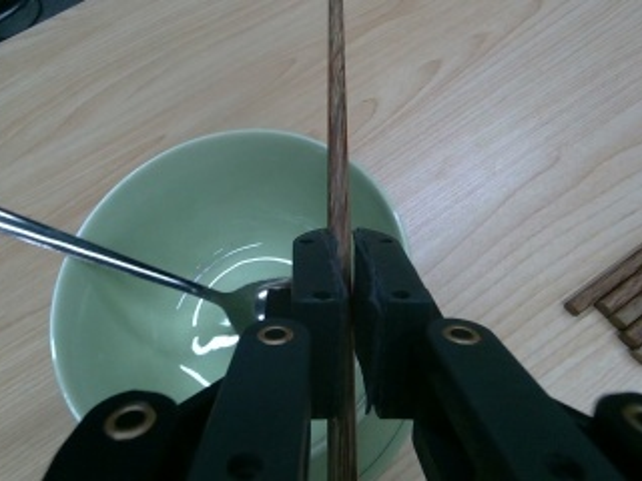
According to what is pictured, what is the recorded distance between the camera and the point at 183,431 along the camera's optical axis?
2.38 inches

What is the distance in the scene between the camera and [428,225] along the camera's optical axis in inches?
8.70

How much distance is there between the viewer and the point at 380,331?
3.14 inches

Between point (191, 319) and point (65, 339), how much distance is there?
6.1 cm

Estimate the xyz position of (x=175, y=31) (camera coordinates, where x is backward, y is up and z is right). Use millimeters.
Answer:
(-311, 153, -106)

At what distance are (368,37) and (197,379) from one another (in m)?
0.24

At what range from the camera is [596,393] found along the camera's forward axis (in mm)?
179

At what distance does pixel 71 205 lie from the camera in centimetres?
24.8

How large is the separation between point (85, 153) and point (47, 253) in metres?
0.07

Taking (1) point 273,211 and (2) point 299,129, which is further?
(2) point 299,129

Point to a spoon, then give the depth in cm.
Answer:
[25, 229], 14.2 cm

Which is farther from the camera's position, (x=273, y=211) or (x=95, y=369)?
(x=273, y=211)

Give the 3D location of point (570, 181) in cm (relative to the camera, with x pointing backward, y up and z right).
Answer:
(-22.5, 3.0, 12.6)

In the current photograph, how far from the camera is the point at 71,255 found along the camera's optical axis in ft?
0.49

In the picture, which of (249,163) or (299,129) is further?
(299,129)

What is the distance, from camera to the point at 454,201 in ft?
0.74

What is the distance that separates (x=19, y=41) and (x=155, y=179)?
0.870 ft

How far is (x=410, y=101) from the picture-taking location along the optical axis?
0.850ft
